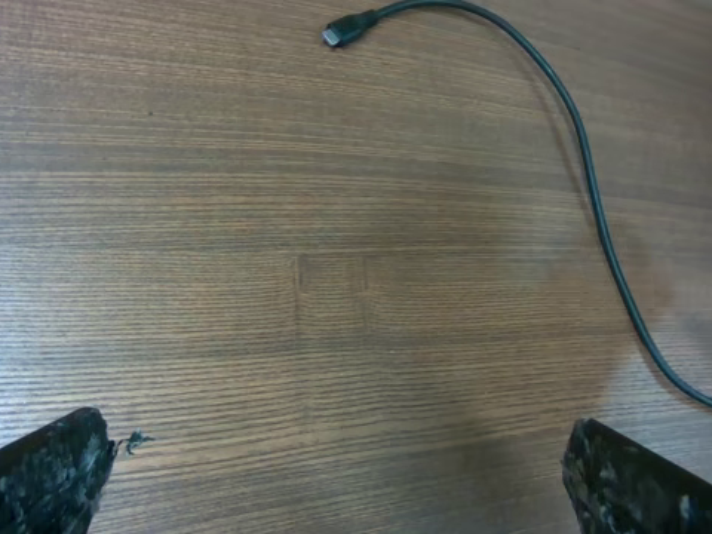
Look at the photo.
Along the line the hand is pointing, how far ahead of the fingertips does the black plug lie in centimeters? Roughly is fine.
Answer: 27
With depth held fixed, what translation aligns the gripper with the black plug in centimeters? Roughly is fine. Use signs: + is left and up.
Answer: (+0, +7)
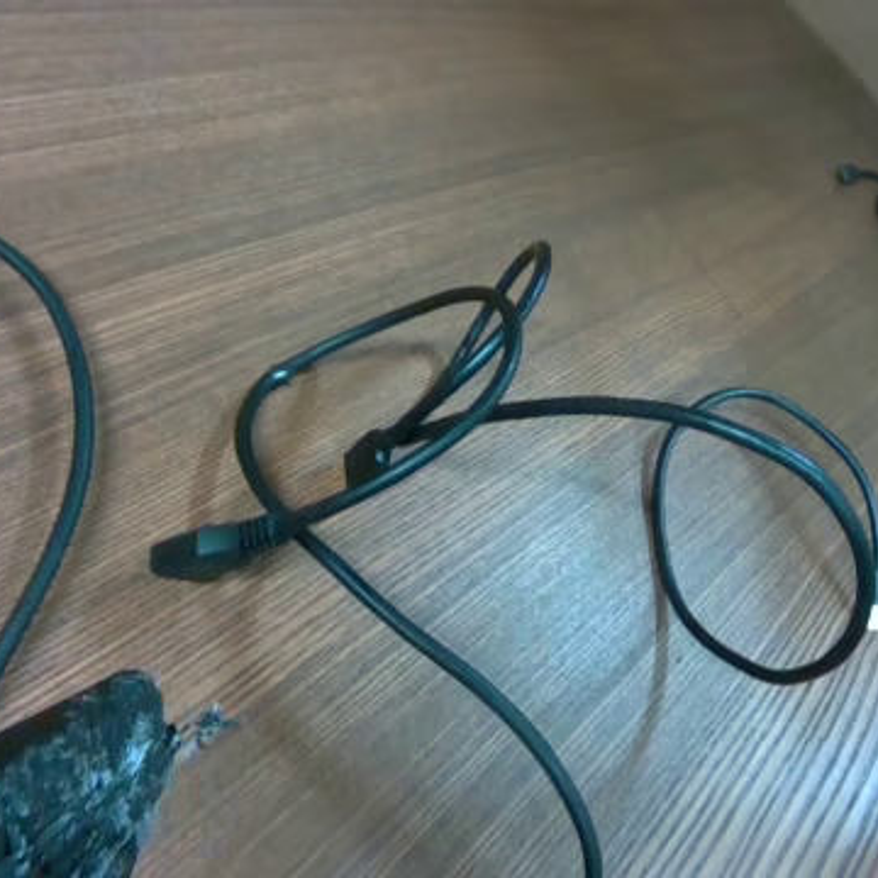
Along the line the hand is pointing, how far ahead of the fingertips does the black plug seen at (x=196, y=557) lie in centimeters? Roughly is fine.
Answer: 13
